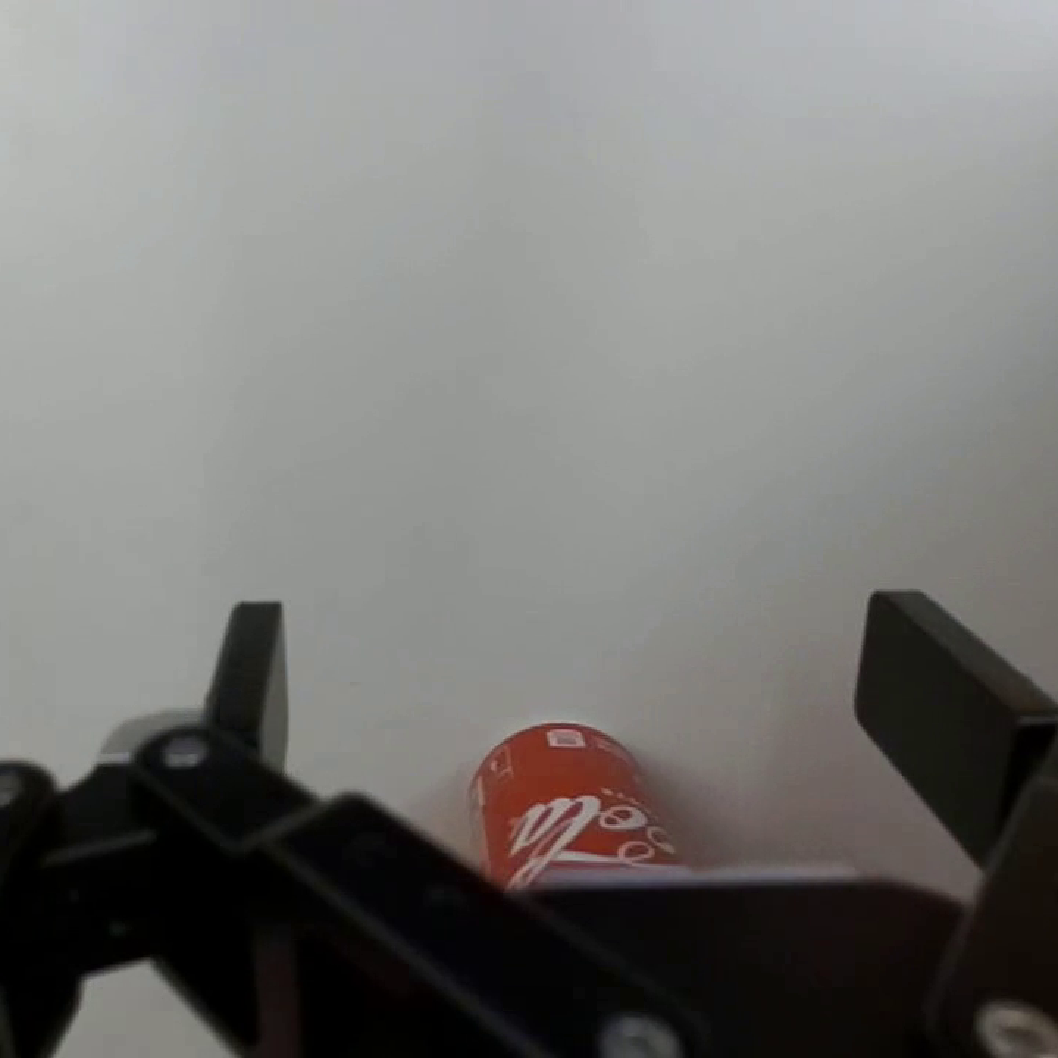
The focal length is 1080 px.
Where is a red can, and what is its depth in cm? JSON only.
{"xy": [567, 825], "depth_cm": 28.1}
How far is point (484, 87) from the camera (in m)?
0.30
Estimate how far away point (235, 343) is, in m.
0.32
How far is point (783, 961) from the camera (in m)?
0.09
